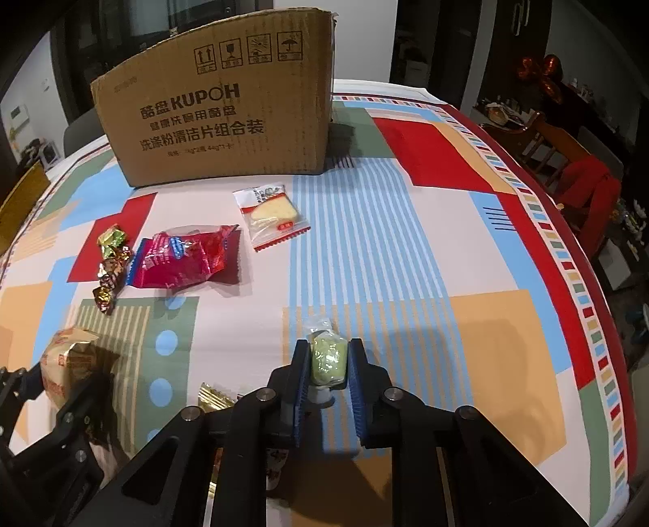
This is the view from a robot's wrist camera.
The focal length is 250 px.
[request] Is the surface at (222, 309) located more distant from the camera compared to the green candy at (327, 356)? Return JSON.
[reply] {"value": true}
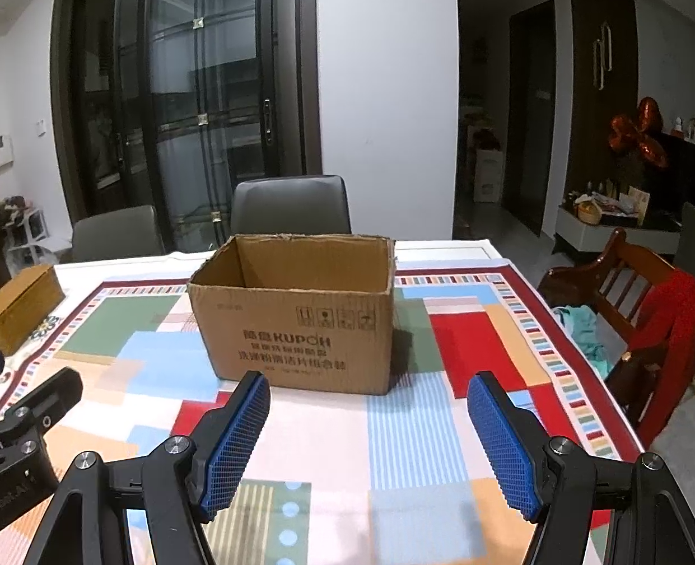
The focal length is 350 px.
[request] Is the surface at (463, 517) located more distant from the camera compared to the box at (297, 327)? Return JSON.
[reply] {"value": false}
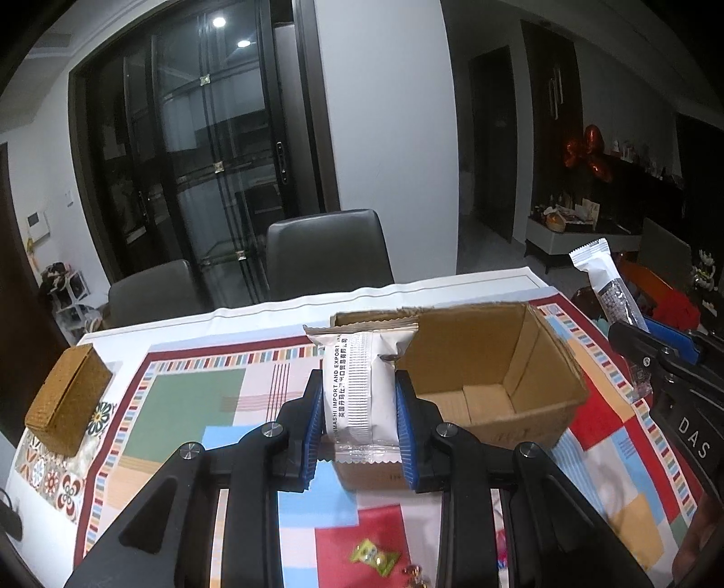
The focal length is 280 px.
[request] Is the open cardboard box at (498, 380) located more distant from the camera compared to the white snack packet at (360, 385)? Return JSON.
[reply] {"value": true}
